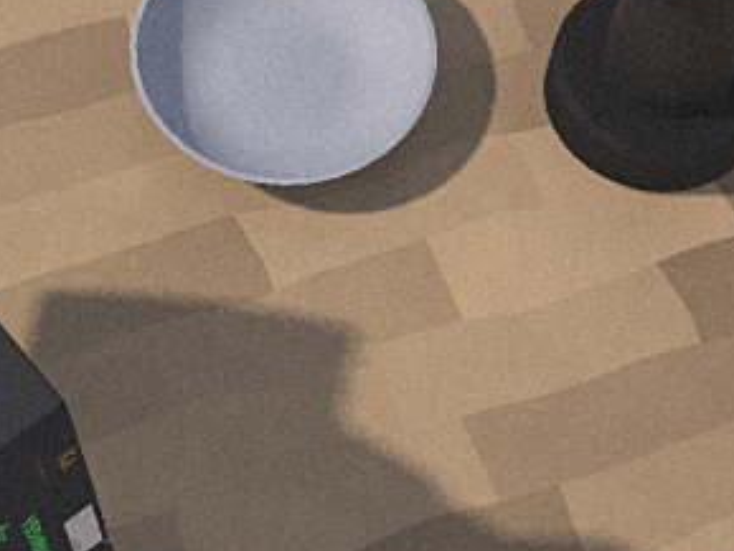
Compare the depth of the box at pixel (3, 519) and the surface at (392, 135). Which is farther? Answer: surface at (392, 135)
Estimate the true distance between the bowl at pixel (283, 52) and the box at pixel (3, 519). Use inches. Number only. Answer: 20.5
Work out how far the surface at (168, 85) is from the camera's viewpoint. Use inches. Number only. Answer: 38.2
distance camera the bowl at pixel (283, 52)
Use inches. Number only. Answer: 39.1
